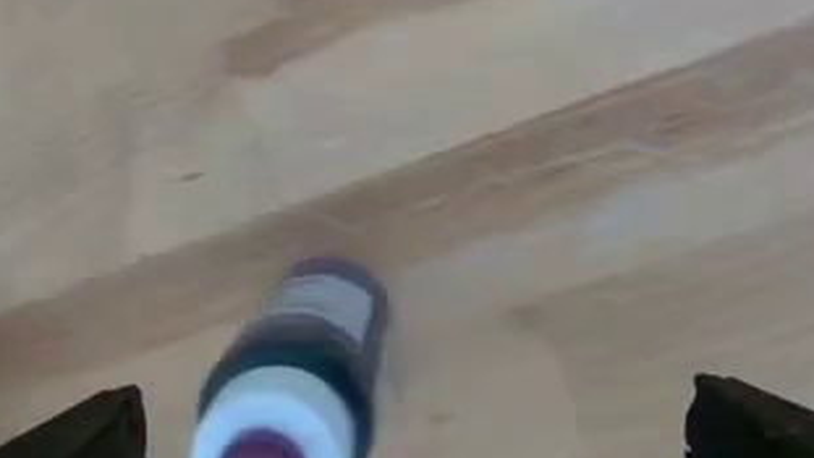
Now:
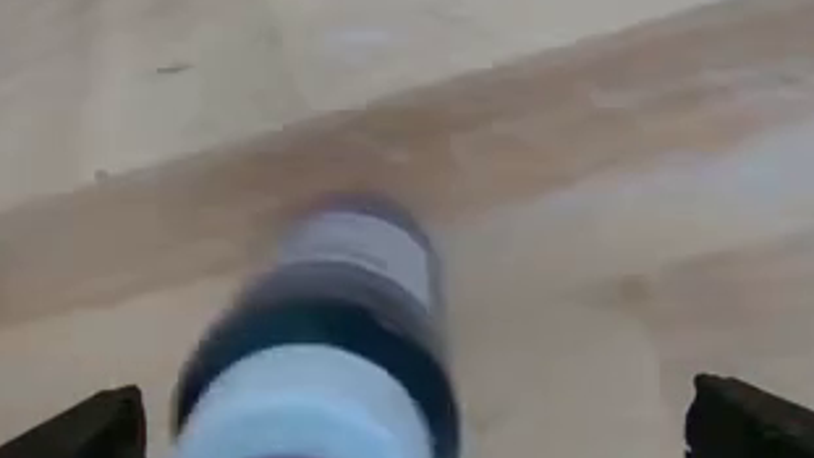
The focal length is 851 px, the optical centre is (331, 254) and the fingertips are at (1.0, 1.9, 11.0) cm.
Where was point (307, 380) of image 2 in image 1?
[272, 384]
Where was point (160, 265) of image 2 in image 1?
[187, 318]
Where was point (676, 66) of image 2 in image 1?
[543, 152]
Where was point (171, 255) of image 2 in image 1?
[195, 310]
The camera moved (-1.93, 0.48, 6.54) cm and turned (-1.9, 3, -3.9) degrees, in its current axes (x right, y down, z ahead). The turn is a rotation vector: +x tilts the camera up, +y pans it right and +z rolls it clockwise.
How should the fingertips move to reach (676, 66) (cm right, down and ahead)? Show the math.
Same point in image 1: (543, 152)
Lens distortion: small
Without the rotation = (543, 152) rotated by (1.9, -3, 3.9) degrees = (504, 138)
Parallax in x = 504 − 676 = -172 px
Pixels from centre = 504 − 331 = 173 px
Depth = (focal length × move right − pixels from centre × move ahead) ÷ parallax = (851 × (-1.93) − 173 × 6.54) ÷ (-172) = (-1642.43 − 1131.42) ÷ (-172) = -2773.85 ÷ (-172) = 16.1 cm
Right of the camera = (x − centre x) × depth ÷ focal length = (676 − 331) × 16.1 ÷ 851 = 6.5 cm
Down from the camera = (y − centre y) × depth ÷ focal length = (66 − 254) × 16.1 ÷ 851 = -3.6 cm
From the fingertips = (right, down, depth) − fingertips = (6.5, -3.6, 16.1) − (1.0, 1.9, 11.0) = (5.5, -5.5, 5.1) cm
If I closed now, would that point be between the fingertips? no
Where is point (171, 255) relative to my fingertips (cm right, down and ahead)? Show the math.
Same point in image 1: (195, 310)
Lens distortion: small
Without the rotation = (195, 310) rotated by (1.9, -3, 3.9) degrees = (147, 271)
Parallax in x = 147 − 171 = -24 px
Pixels from centre = 147 − 331 = -184 px
Depth = (focal length × move right − pixels from centre × move ahead) ÷ parallax = (851 × (-1.93) − (-184) × 6.54) ÷ (-24) = (-1642.43 − (-1203.36)) ÷ (-24) = -439.07 ÷ (-24) = 18.3 cm
Right of the camera = (x − centre x) × depth ÷ focal length = (171 − 331) × 18.3 ÷ 851 = -3.4 cm
Down from the camera = (y − centre y) × depth ÷ focal length = (255 − 254) × 18.3 ÷ 851 = 0.0 cm
From the fingertips = (right, down, depth) − fingertips = (-3.4, 0.0, 18.3) − (1.0, 1.9, 11.0) = (-4.4, -1.9, 7.3) cm
If I closed now, would that point be between the fingertips? no
